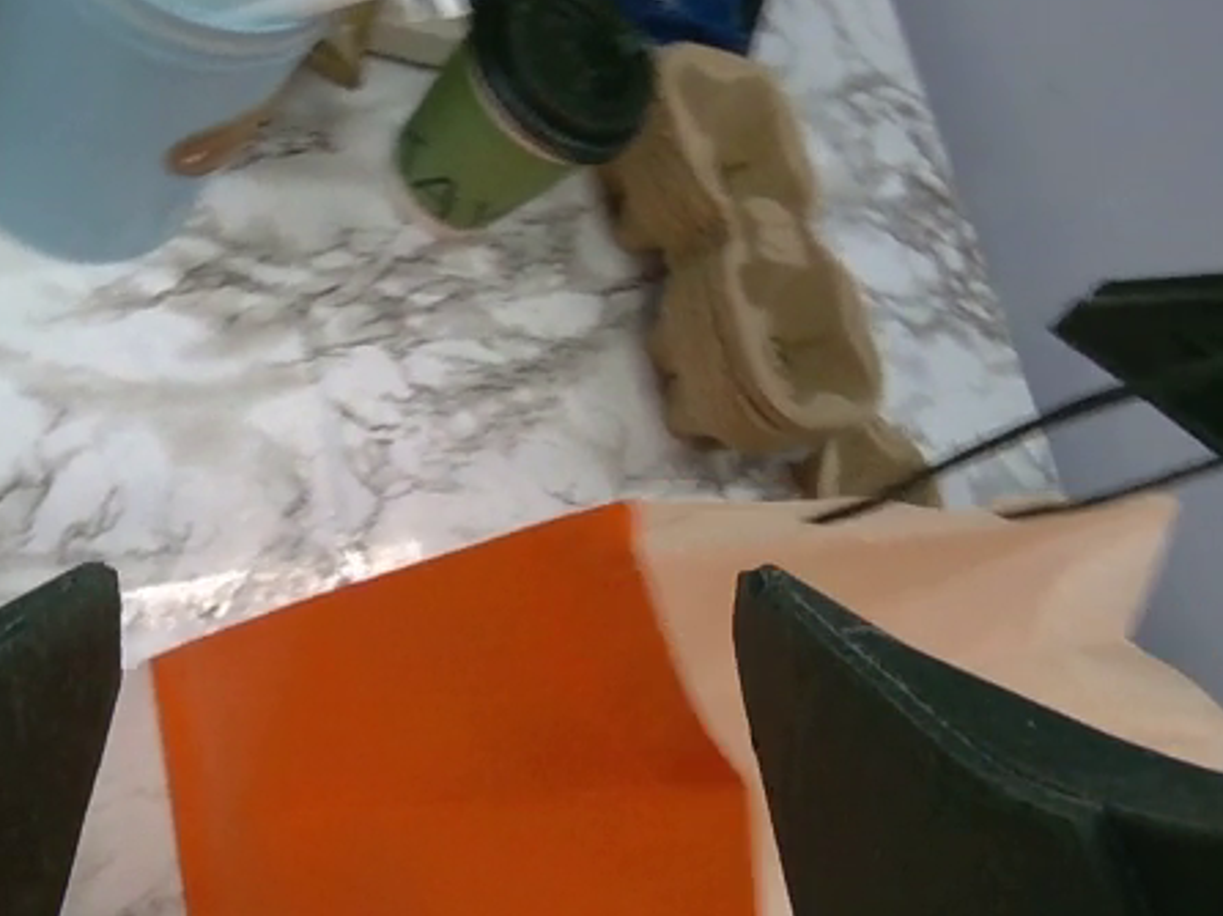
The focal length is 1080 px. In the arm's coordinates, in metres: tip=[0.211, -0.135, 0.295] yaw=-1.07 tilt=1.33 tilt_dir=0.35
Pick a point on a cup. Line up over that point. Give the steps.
Cup: at (541, 94)
Where the gripper would land: (36, 784)
Gap right in the picture ≈ 0.130 m
Gap up in the picture ≈ 0.261 m
Picture right, in the arm's axes = (cos(yaw), sin(yaw)) = (cos(-1.07), sin(-1.07)) = (0.480, -0.877)
Picture up, in the arm's axes = (-sin(yaw), cos(yaw)) = (0.877, 0.480)
Move = gap right × picture right + gap up × picture up = 0.130 × (0.480, -0.877) + 0.261 × (0.877, 0.480) = (0.291, 0.011) m
New position = tip + move = (0.211, -0.135) + (0.291, 0.011) = (0.502, -0.124) m
Length of the move = √(0.291² + 0.011²) = 0.291 m
Lined up before the move (within 0.02 m)? 0.291 ≥ 0.02, so no
